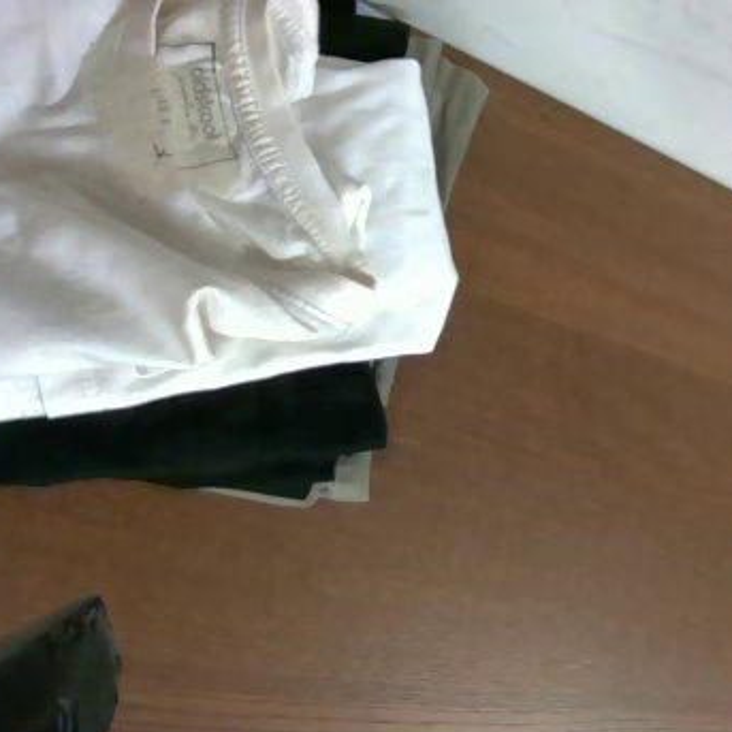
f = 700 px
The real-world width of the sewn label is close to 1.0 in.
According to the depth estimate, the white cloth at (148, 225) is 10.1 in from the camera.
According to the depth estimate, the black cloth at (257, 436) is 12.4 in from the camera.
